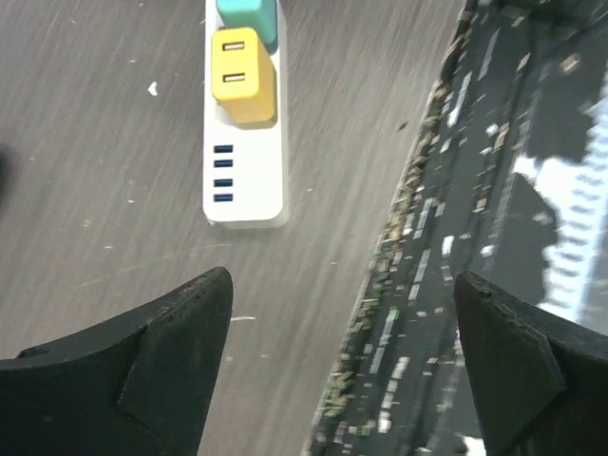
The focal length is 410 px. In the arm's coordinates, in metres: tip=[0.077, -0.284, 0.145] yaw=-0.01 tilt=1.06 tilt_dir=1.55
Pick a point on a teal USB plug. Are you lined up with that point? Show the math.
Teal USB plug: pixel (258, 19)
Where the gripper would land if lowered straight down: (343, 294)
Error right in the image ≈ -0.045 m
Error up in the image ≈ 0.146 m
Image right, in the arm's axes = (cos(yaw), sin(yaw)) = (cos(-0.01), sin(-0.01)) = (1.000, -0.010)
Image up, in the arm's axes = (-sin(yaw), cos(yaw)) = (0.010, 1.000)
Move = error right × image right + error up × image up = -0.045 × (1.000, -0.010) + 0.146 × (0.010, 1.000) = (-0.044, 0.146) m
New position = tip + move = (0.077, -0.284) + (-0.044, 0.146) = (0.033, -0.138) m
Length of the move = √((-0.044)² + 0.146²) = 0.152 m
Lined up (within 0.02 m)? 0.152 ≥ 0.02, so no
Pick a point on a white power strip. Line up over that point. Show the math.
White power strip: pixel (256, 209)
Where the gripper would land if lowered straight down: (343, 294)
Error right in the image ≈ -0.053 m
Error up in the image ≈ 0.049 m
Image right, in the arm's axes = (cos(yaw), sin(yaw)) = (cos(-0.01), sin(-0.01)) = (1.000, -0.010)
Image up, in the arm's axes = (-sin(yaw), cos(yaw)) = (0.010, 1.000)
Move = error right × image right + error up × image up = -0.053 × (1.000, -0.010) + 0.049 × (0.010, 1.000) = (-0.053, 0.050) m
New position = tip + move = (0.077, -0.284) + (-0.053, 0.050) = (0.024, -0.234) m
Length of the move = √((-0.053)² + 0.050²) = 0.073 m
Lined up before the move (within 0.02 m)? 0.073 ≥ 0.02, so no
